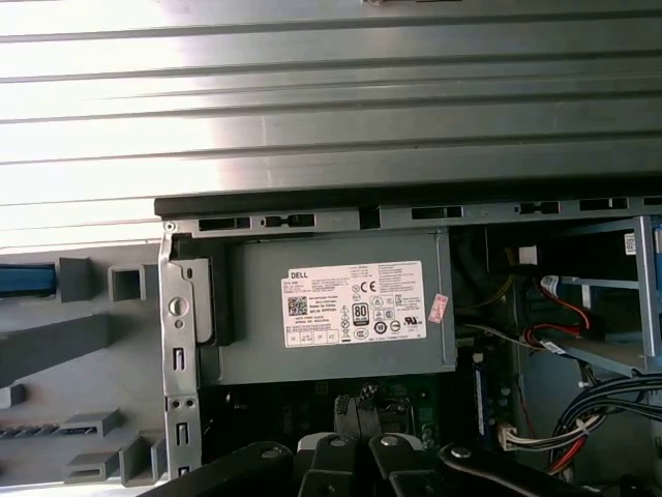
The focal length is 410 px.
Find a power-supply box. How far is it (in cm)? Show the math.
Position in the image: (340, 305)
Endpoints: (233, 311), (449, 299)
Span in the image = sqrt((449 - 233)^2 + (311 - 299)^2) = 216 px
Physical span ≈ 11.8 cm
Distance = focal length * physical span / span in the image = 410 * 11.8 / 216 = 22.4 cm
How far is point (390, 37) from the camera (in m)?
0.390
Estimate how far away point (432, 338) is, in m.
0.223
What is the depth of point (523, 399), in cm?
36.6
